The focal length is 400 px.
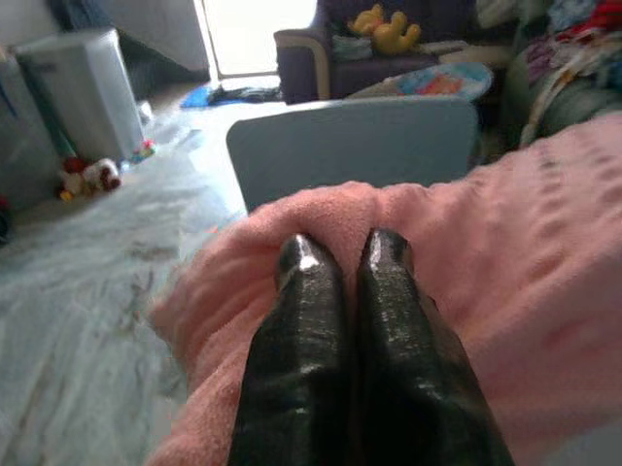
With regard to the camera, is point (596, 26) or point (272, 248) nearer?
point (272, 248)

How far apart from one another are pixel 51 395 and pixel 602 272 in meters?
1.230

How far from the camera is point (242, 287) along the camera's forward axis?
115 millimetres

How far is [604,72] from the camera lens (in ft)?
3.539

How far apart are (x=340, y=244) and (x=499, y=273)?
4.5 centimetres

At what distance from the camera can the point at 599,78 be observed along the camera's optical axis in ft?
3.572

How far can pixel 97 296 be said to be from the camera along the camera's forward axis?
124.8 centimetres

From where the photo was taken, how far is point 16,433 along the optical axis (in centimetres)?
93.0

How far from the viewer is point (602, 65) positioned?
1.091m

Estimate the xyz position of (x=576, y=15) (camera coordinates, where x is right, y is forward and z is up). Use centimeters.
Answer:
(86.2, 128.3, 71.6)

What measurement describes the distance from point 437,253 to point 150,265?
1369 mm

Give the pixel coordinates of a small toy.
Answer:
(88,176)

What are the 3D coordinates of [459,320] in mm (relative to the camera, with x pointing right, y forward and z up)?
(35, 95, -21)

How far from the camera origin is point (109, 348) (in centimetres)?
108.9

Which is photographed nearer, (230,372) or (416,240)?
(230,372)

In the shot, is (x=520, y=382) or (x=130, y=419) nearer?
(x=520, y=382)

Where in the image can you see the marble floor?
[88,282]

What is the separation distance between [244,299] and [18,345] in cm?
133.9

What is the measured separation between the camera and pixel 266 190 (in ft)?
2.007
